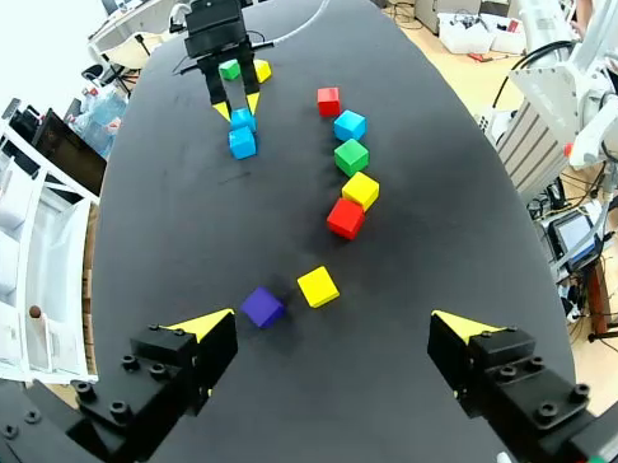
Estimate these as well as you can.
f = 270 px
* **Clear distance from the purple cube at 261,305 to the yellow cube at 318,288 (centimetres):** 2.4 centimeters
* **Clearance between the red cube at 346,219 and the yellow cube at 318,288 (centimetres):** 4.0 centimeters
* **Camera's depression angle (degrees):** 67°
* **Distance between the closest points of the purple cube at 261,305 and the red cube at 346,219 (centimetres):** 9.3 centimeters
